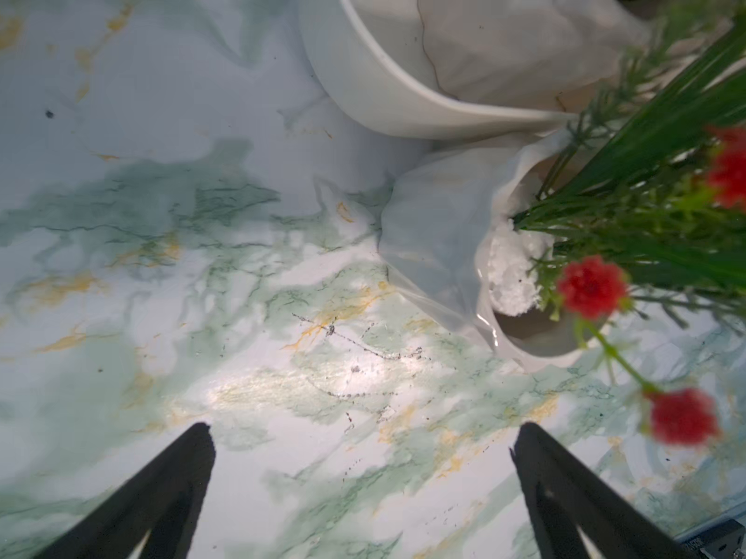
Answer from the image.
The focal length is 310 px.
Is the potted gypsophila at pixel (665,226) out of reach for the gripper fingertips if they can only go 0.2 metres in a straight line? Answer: no
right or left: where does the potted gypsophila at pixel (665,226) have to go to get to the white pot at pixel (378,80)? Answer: left
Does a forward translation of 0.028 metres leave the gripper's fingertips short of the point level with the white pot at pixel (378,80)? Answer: yes
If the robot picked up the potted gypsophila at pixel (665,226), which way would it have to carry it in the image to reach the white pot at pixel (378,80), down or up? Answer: up
